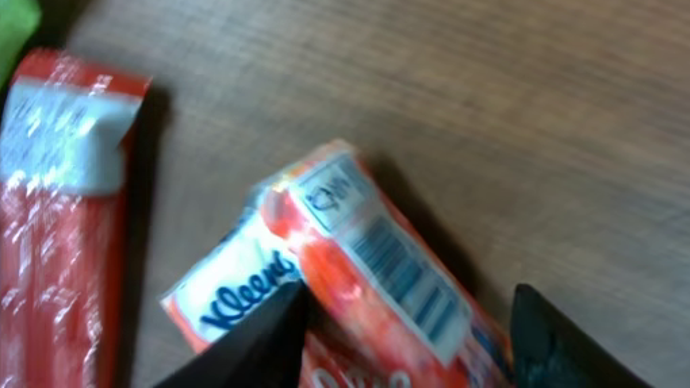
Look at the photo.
- Is the gripper's aim off the green packet at (8, 2) by no more than 4.7 centimetres?
- Nope.
- How far past the fingertips, in the pointing direction, is the green packet at (8, 2)?
- 3.7 centimetres.
